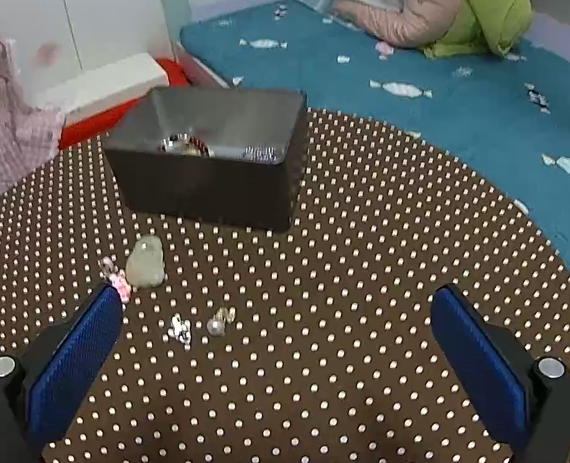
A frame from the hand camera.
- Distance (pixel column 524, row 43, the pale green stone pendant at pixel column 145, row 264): 1.595 m
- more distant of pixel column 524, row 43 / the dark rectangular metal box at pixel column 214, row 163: Pixel column 524, row 43
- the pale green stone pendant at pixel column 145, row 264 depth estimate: 0.266 m
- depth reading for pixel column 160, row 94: 0.322 m
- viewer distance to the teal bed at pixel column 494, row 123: 0.842 m
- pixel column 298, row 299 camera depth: 0.254 m
